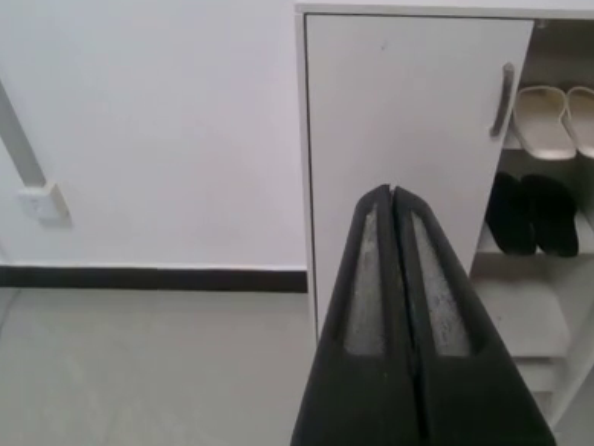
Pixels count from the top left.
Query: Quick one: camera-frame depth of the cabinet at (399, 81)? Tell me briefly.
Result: The cabinet at (399, 81) sits about 54.9 centimetres away.
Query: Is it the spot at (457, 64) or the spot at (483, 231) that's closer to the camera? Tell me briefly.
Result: the spot at (457, 64)
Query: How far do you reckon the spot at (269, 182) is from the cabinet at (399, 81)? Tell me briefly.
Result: Roughly 48.6 centimetres in a straight line.
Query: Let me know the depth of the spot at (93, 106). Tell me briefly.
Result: Looks like 92.2 centimetres.
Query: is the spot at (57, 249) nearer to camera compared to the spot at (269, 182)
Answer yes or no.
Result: No.
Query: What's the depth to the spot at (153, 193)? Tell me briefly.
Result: About 104.0 centimetres.
